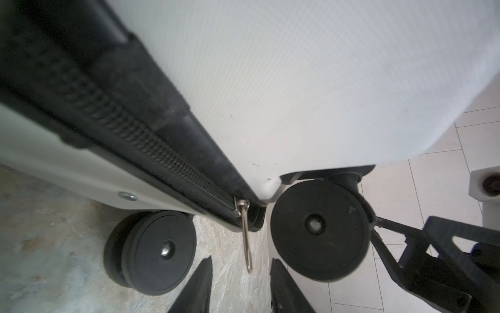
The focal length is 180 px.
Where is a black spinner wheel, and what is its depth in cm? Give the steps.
Position in the image: (320, 225)
Endpoints: (291, 266), (349, 192)
Size in pixels = √((349 − 291)² + (266 − 192)²) = 94 px
Physical size ≈ 5.7 cm
Distance = focal length × physical size / size in pixels = 180 × 5.7 / 94 = 10.9 cm
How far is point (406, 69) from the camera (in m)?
0.045
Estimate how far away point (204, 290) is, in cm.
7.2
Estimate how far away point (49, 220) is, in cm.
10.8
